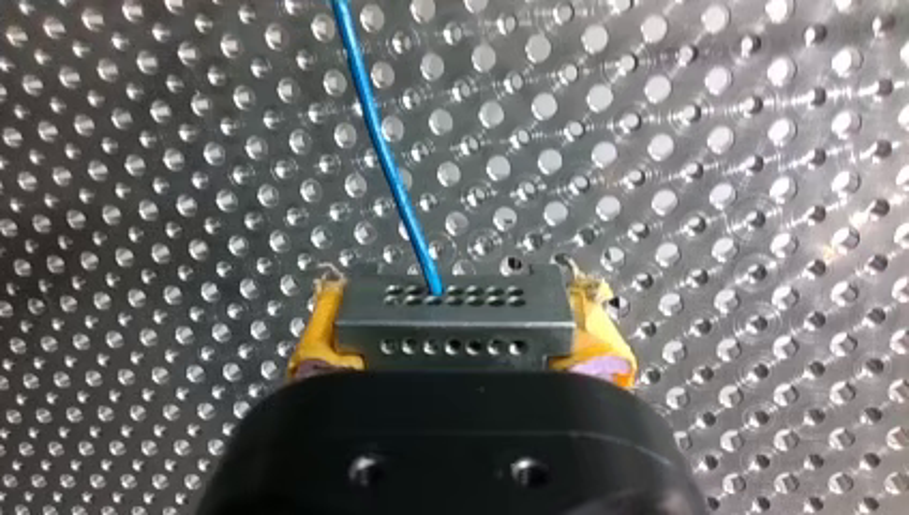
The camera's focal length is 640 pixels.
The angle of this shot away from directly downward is 21 degrees.
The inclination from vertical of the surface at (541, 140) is 90 degrees.
